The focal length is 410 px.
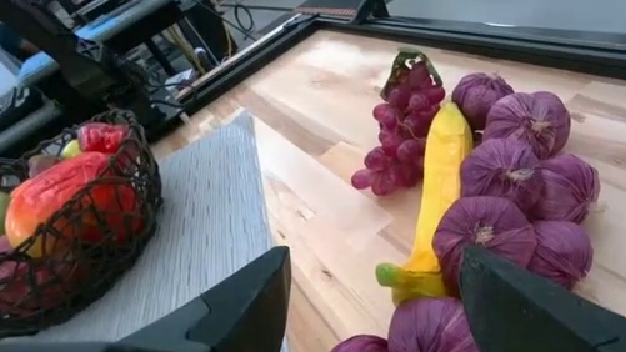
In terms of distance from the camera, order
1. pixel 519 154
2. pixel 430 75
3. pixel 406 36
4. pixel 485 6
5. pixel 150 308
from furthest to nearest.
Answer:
1. pixel 485 6
2. pixel 406 36
3. pixel 150 308
4. pixel 430 75
5. pixel 519 154

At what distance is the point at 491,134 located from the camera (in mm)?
263

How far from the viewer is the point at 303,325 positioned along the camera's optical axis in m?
0.294

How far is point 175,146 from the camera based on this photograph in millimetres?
669

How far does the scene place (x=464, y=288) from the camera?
0.323ft

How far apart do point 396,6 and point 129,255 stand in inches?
126.38

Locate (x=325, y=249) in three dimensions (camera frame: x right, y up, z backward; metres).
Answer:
(0.011, -0.063, -0.344)

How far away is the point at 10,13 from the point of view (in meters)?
0.553

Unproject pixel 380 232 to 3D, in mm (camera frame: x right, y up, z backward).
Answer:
(56, -47, -329)

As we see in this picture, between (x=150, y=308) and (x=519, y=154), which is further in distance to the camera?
(x=150, y=308)

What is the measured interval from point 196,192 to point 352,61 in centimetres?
29.6

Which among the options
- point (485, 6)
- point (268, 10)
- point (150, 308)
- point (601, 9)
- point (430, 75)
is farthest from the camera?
point (268, 10)

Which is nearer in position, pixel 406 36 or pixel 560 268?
pixel 560 268

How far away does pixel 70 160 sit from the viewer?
1.319 ft

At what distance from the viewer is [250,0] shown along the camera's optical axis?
5.151 meters

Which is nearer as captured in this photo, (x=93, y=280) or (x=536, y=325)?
(x=536, y=325)

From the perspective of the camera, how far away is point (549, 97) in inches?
10.92

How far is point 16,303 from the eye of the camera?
1.172 ft

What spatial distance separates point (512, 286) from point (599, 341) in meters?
0.021

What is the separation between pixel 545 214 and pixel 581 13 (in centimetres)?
237.1

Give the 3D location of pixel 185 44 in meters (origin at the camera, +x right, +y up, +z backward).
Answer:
(-0.464, 0.482, -1.537)

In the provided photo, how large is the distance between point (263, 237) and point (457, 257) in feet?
0.744

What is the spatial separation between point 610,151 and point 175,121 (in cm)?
64.9
